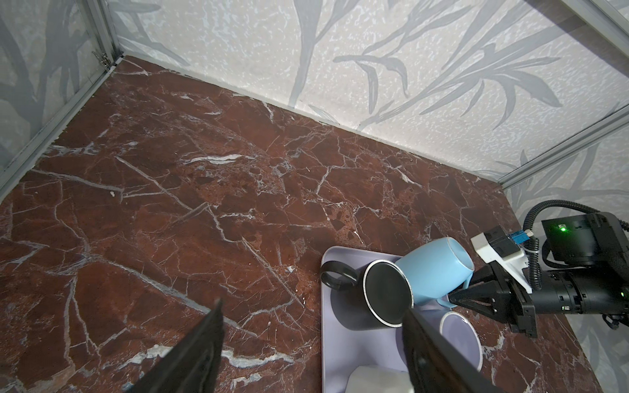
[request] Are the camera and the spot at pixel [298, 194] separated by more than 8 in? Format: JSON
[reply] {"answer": true}
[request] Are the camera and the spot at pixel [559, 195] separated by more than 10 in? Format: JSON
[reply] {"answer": true}
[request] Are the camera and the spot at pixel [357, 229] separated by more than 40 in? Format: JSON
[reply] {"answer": false}
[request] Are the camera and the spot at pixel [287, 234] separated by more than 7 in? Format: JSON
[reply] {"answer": true}
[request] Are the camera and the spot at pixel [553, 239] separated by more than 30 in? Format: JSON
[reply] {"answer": false}
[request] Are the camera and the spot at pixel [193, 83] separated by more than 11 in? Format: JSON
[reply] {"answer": true}
